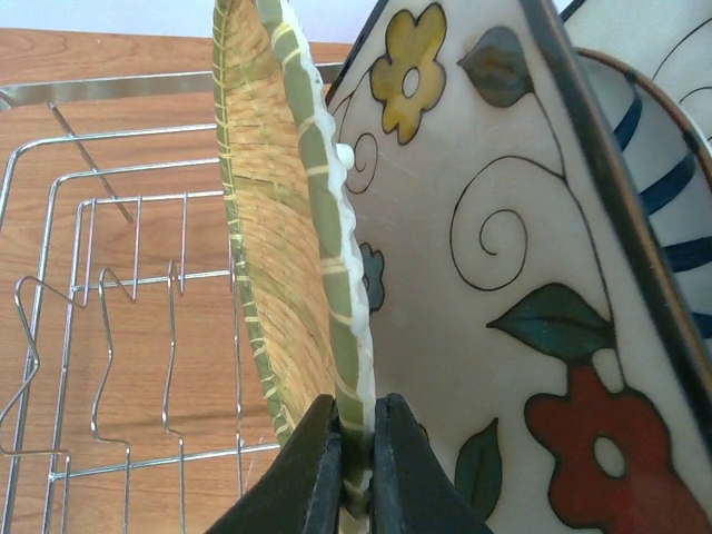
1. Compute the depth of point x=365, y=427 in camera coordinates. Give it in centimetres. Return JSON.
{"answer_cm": 7.8}
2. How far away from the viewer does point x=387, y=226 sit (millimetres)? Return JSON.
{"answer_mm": 180}
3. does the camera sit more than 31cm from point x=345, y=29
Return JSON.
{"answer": true}
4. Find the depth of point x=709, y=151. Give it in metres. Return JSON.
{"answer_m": 0.115}
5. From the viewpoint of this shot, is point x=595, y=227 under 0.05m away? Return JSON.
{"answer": false}
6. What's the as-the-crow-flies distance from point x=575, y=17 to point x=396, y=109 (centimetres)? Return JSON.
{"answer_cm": 9.0}
